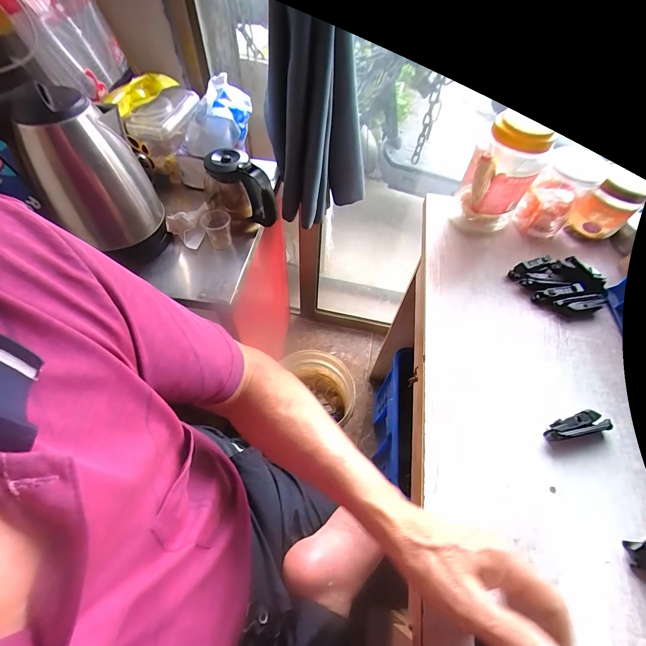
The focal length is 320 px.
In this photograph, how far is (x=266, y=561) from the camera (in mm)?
407

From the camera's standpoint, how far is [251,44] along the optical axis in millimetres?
969

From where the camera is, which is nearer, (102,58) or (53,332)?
(53,332)

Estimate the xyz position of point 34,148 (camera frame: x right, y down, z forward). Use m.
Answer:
(-0.384, -0.232, 0.420)

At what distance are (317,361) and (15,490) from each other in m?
0.915

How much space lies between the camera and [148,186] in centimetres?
54.8

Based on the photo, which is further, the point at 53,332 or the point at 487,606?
the point at 487,606

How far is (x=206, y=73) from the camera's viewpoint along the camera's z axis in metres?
0.737

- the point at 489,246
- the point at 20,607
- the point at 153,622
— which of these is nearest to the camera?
the point at 20,607

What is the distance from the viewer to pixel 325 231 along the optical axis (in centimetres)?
122.7

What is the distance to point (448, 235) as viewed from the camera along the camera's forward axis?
21.28 inches

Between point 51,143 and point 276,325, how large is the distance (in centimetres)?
103.6

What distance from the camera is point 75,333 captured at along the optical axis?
0.609 ft

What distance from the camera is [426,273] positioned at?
0.487 meters

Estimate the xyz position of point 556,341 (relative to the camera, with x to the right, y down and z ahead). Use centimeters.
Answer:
(32.1, 2.6, 43.5)

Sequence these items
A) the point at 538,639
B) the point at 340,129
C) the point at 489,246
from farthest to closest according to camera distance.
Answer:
1. the point at 489,246
2. the point at 340,129
3. the point at 538,639

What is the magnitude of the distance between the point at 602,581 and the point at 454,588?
0.201m

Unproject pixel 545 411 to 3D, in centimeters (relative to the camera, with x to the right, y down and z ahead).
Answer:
(26.8, 10.7, 38.0)

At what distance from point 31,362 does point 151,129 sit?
64.0 centimetres

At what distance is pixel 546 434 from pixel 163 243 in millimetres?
674

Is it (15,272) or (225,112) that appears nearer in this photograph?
(15,272)

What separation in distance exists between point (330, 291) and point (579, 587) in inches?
46.72

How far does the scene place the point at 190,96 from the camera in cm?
70.5
